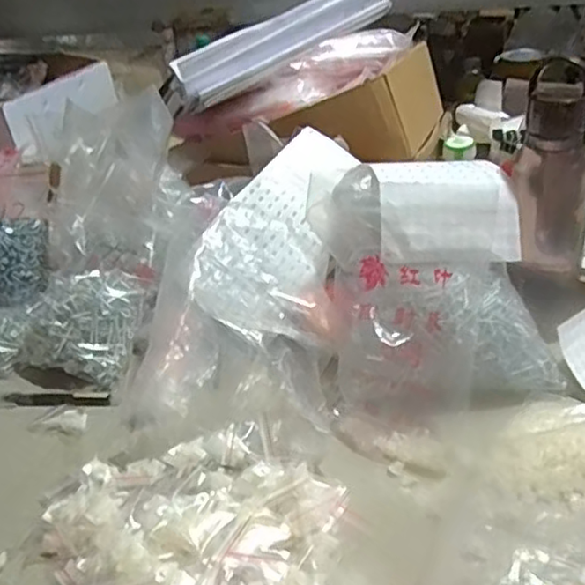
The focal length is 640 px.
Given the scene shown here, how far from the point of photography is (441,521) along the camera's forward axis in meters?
0.439

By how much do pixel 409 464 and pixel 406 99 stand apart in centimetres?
43.6

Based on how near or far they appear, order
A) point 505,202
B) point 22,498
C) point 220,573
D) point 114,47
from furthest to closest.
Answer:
1. point 114,47
2. point 505,202
3. point 22,498
4. point 220,573

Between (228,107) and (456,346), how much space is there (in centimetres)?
45.4

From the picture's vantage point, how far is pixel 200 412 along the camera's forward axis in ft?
1.792

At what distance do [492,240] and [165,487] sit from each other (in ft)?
1.081

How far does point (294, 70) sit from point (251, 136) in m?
0.091

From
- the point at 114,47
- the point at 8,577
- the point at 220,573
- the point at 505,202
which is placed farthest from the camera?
the point at 114,47

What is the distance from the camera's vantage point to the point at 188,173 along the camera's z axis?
777mm

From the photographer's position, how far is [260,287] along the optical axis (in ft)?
1.824

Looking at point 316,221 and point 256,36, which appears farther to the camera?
point 256,36

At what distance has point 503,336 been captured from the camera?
1.718 feet

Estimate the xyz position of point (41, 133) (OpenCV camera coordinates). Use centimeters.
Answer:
(-32.9, -20.9, 85.9)

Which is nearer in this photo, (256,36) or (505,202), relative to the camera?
(505,202)

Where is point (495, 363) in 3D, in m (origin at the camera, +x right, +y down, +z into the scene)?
(0.168, 0.059, 0.526)

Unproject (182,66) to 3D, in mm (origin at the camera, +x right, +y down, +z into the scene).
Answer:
(-125, -257, 741)

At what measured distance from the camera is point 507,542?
0.418 metres

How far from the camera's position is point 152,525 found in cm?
42.0

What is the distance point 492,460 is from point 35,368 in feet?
1.449

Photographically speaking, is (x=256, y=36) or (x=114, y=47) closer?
(x=256, y=36)

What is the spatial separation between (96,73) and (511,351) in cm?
72.2

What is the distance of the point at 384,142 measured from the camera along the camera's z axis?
71.9cm

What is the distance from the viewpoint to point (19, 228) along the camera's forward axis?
71.9 centimetres
